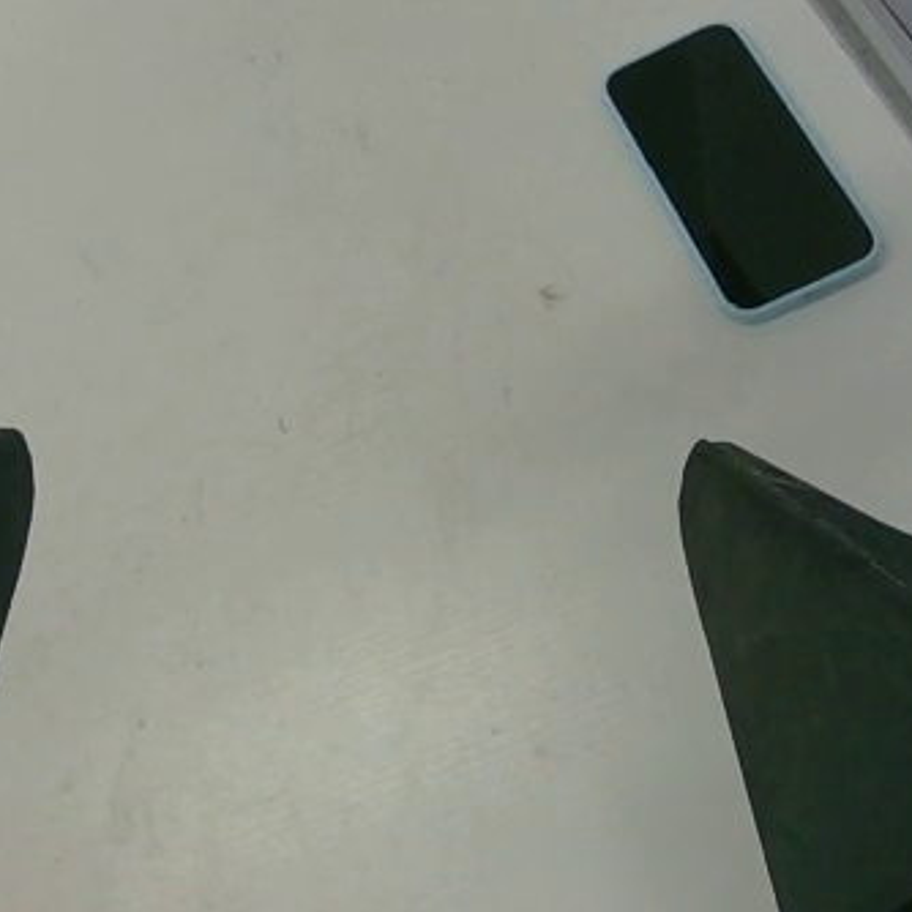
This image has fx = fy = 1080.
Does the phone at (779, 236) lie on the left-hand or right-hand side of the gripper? right
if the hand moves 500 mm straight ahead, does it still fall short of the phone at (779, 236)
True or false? false
